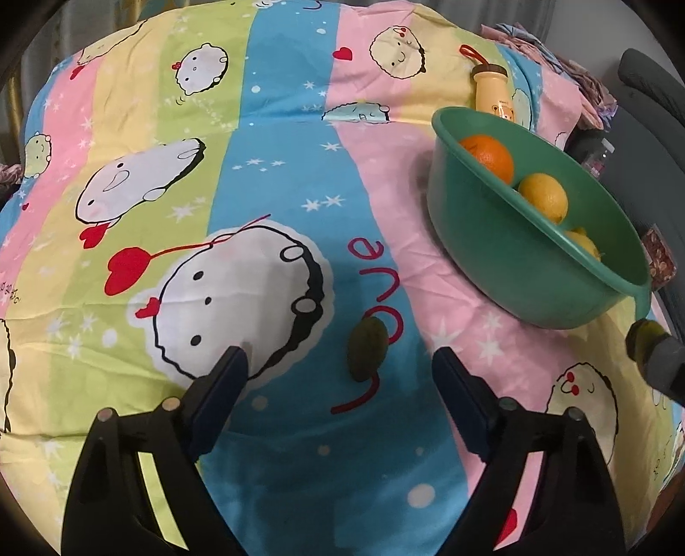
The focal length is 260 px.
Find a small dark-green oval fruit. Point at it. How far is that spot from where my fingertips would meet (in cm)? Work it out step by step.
Where the fingertips would meet: at (343, 348), depth ≈ 13.1 cm
Small dark-green oval fruit: at (367, 344), depth ≈ 11.3 cm
Forward = object depth − fingertip depth = 11.3 − 13.1 = -1.8 cm
Right of the fingertips ≈ 1.1 cm
Down from the fingertips ≈ -0.6 cm
Total distance = √(forward² + right² + down²) = √((-1.8)² + 1.1² + (-0.6)²) = 2.2 cm
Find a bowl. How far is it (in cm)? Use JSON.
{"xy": [519, 259], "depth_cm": 10.9}
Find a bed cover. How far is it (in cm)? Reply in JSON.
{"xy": [227, 164], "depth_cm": 21.0}
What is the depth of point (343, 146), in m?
0.243
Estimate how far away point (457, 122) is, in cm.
17.6
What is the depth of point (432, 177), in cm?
16.3
